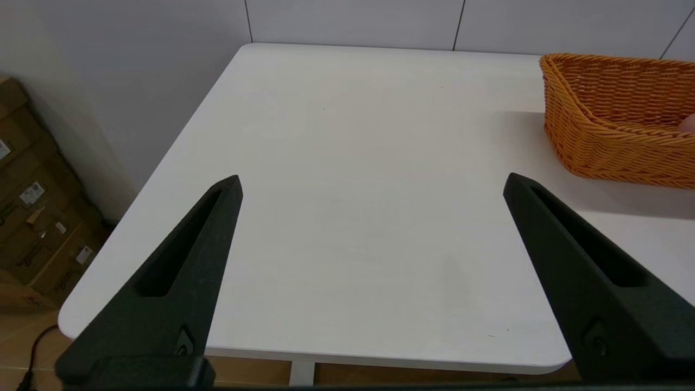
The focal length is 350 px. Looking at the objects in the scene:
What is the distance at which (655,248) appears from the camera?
1.181 feet

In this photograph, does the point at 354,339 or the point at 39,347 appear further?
the point at 39,347

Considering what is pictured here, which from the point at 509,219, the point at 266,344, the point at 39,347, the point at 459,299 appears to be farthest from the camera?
the point at 39,347

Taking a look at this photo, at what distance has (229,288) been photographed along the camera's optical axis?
1.011 ft

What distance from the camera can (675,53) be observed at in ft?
2.262

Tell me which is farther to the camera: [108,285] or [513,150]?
[513,150]

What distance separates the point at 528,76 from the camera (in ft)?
2.076

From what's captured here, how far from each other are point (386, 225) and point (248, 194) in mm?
157

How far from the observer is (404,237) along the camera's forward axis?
35.7cm

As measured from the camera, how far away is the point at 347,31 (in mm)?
666

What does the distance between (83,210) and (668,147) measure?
4.241 ft

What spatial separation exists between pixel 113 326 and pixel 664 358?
0.332 feet

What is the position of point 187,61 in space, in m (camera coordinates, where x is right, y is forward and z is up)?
(-0.335, 0.706, 0.283)

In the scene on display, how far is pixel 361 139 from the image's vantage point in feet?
1.546

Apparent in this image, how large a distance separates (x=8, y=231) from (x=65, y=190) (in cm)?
16.8

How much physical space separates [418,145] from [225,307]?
307 millimetres

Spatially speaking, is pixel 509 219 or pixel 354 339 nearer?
pixel 354 339

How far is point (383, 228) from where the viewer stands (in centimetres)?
36.4

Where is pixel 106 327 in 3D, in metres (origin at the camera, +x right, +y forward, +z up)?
(-0.046, 0.065, -0.024)

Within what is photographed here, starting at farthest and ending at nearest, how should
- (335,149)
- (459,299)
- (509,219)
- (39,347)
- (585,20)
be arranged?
(39,347) > (585,20) > (335,149) > (509,219) > (459,299)

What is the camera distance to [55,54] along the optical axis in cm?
70.2

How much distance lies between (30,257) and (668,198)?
1.274 meters

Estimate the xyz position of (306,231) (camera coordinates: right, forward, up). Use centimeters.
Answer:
(-4.7, 35.7, -3.1)
